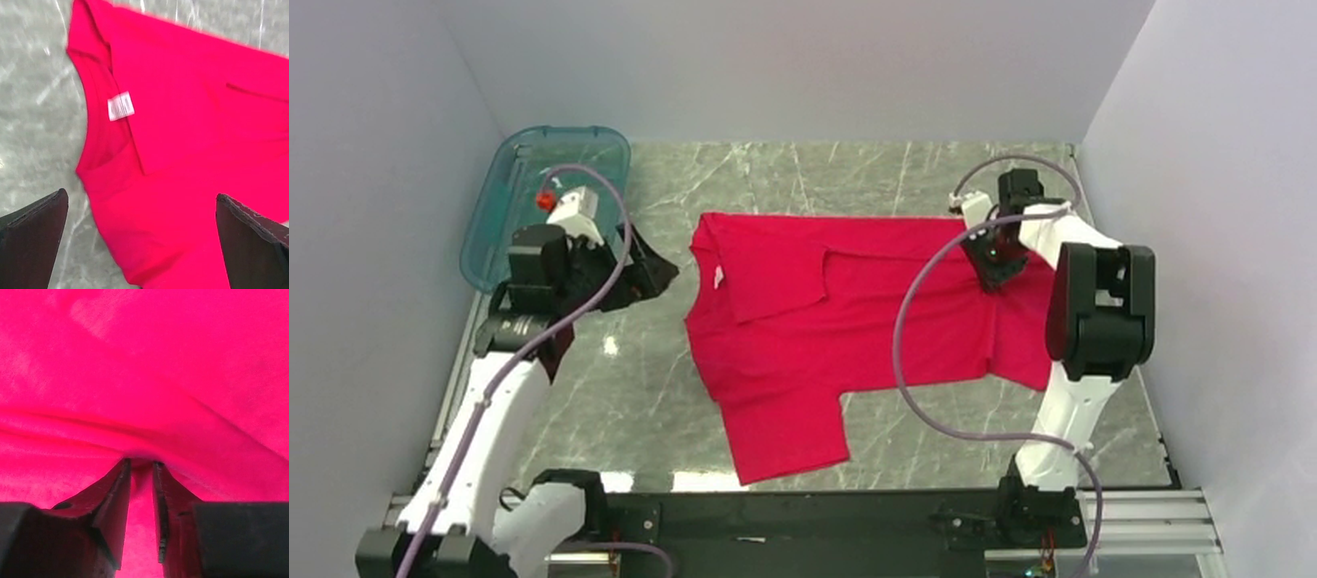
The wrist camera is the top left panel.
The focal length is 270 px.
What is the lateral distance, with direction, from the gripper tips to the shirt at (207, 151)?
a: 91mm right b: 91mm left
a

From the fingertips, how far forward (along the gripper axis) is the shirt at (207, 151)?
a: 205mm b: 288mm c: 405mm
a

